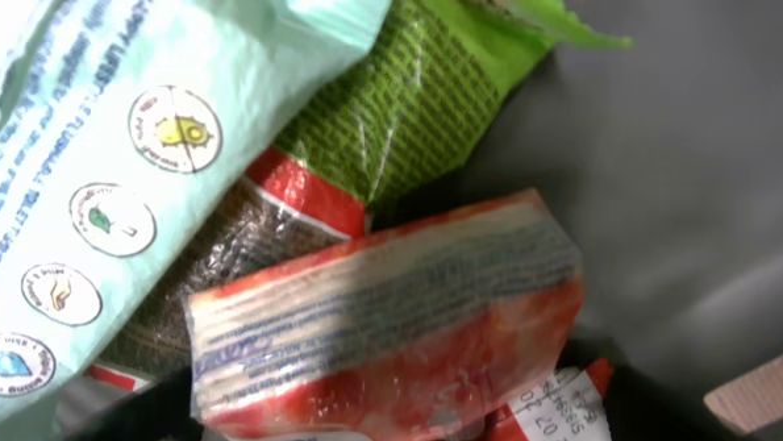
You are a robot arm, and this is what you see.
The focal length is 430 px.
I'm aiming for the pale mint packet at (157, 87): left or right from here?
Left.
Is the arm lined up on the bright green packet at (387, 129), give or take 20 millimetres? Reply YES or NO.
NO.
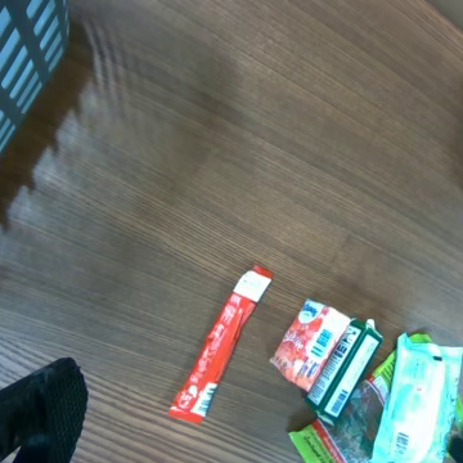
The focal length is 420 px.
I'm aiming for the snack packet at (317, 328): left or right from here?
Right.
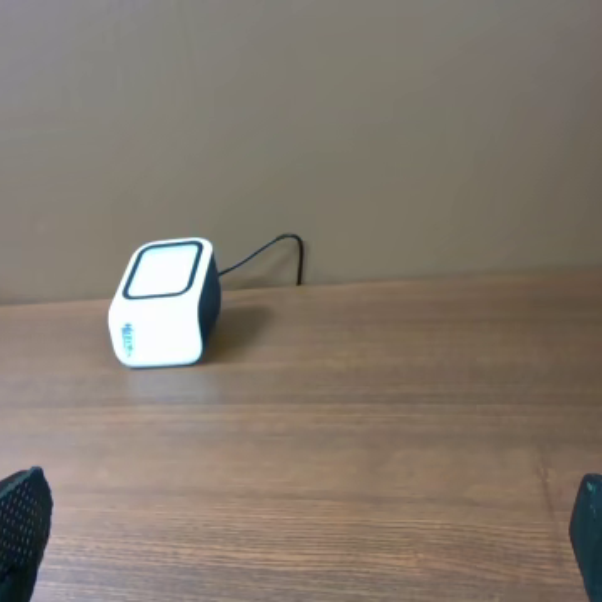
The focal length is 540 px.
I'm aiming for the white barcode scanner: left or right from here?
Left.
